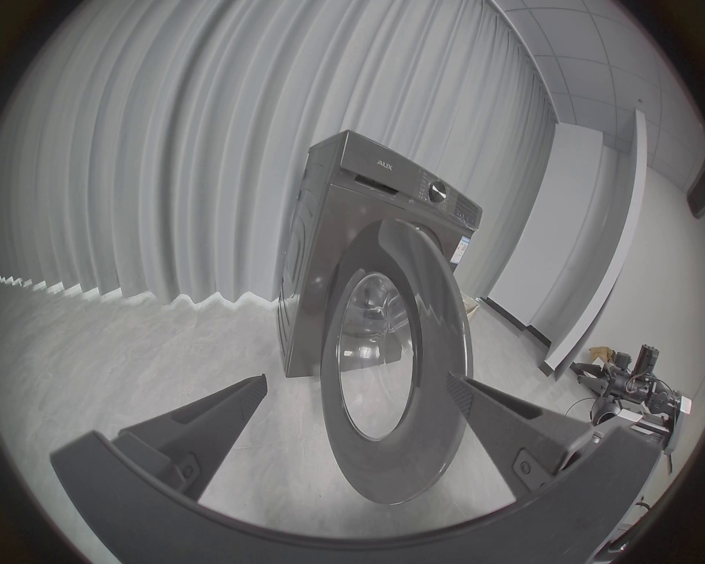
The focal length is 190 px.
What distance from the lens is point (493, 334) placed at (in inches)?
63.55

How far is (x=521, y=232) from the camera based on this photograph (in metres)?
1.922

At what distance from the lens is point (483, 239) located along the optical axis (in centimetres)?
162.2

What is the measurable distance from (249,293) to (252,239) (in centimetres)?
32.3

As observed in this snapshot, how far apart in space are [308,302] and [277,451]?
48.8cm

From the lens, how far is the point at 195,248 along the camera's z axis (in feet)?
2.370

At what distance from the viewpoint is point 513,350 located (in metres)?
1.451

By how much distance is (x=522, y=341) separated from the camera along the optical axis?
5.515 feet

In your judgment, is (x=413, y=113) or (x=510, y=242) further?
(x=510, y=242)

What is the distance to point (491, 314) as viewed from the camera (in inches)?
81.58

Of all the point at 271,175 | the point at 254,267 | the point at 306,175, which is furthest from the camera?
the point at 254,267

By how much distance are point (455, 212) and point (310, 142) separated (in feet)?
2.144

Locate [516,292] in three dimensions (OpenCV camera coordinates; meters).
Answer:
(2.188, 0.147, 2.044)

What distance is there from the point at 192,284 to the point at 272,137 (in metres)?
0.784

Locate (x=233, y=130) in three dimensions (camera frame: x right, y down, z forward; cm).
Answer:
(-48.1, -61.5, 56.9)

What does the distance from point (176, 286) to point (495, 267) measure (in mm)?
2996

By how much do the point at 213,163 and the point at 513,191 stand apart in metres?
2.440

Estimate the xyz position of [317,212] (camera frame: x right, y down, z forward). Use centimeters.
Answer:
(-7.7, -15.8, 41.7)

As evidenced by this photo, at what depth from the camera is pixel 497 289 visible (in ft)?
7.404

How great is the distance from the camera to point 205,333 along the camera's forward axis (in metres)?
0.722

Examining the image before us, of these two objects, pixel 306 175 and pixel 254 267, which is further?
pixel 254 267

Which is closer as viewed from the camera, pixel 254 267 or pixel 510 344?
pixel 254 267

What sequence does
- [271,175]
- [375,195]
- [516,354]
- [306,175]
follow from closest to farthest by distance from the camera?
[375,195] → [306,175] → [271,175] → [516,354]
